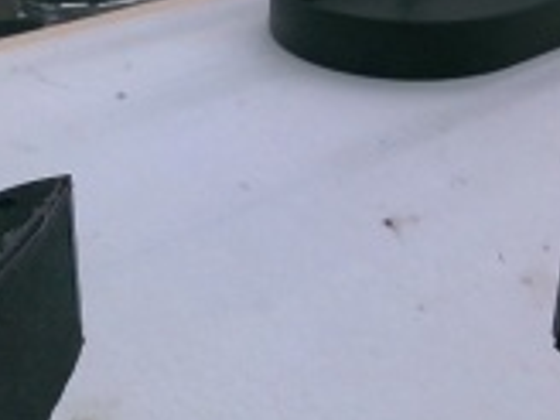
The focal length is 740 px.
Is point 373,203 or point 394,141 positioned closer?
point 373,203

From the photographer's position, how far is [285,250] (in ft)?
0.825

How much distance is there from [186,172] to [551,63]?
0.201 meters

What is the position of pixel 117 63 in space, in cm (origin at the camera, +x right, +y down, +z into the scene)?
(-8.5, -7.7, 38.3)

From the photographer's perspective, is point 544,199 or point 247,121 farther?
point 247,121

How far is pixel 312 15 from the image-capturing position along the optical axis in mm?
359

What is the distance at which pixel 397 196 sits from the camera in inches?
10.97

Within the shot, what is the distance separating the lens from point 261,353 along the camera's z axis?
212mm

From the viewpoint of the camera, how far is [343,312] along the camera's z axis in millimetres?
226

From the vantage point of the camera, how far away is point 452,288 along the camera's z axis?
0.235m

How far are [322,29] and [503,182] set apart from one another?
0.125 m

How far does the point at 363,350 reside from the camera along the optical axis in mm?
213

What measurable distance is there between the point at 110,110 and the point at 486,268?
0.183m

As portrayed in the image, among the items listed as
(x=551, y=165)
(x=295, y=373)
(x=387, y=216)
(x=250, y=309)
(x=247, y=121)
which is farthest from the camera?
(x=247, y=121)

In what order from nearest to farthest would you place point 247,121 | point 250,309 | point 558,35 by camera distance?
point 250,309
point 247,121
point 558,35

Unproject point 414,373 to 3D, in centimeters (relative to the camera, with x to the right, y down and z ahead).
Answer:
(3.7, 4.5, 20.6)

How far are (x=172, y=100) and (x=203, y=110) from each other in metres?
0.019

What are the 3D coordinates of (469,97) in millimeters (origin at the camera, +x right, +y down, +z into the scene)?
(87, -52, 346)

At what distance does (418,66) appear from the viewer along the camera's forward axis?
35.6cm

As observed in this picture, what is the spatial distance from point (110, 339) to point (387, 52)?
8.03 inches

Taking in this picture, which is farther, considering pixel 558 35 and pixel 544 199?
pixel 558 35

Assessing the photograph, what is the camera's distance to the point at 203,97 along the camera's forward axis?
0.349 meters

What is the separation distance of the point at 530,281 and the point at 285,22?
7.86 inches
